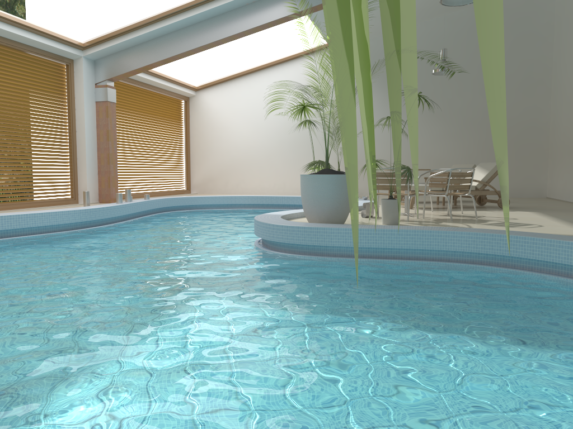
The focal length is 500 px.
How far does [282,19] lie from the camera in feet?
31.4

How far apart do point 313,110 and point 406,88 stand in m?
14.6

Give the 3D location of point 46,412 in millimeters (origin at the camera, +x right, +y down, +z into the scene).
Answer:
(-929, 767, 1919)

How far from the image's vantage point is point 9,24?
8.41 meters

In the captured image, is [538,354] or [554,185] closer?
[538,354]

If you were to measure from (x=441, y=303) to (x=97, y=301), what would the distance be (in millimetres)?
2461

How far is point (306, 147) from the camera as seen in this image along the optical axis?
14.6 meters

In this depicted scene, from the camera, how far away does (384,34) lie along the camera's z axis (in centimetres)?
19

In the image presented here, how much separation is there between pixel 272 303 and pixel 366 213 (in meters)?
4.07

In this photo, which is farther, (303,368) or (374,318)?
(374,318)

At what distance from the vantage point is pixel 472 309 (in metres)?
3.36

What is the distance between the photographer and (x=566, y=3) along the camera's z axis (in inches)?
458

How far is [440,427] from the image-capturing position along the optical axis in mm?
1809

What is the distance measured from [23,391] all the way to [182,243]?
4381 mm

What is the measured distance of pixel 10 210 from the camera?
8.52 metres

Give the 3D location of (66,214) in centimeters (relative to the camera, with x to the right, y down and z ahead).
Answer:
(-344, 0, 775)

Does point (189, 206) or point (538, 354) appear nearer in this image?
point (538, 354)

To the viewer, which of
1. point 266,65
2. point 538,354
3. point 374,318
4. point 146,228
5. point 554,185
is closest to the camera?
point 538,354

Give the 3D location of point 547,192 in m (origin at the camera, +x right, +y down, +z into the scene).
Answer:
(6.84, -0.56, 13.00)

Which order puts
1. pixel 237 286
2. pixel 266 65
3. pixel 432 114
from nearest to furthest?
pixel 237 286 < pixel 432 114 < pixel 266 65

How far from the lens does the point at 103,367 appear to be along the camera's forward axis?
236 cm

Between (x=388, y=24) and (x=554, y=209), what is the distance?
32.7 feet

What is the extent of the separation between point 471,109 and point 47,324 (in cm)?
1265
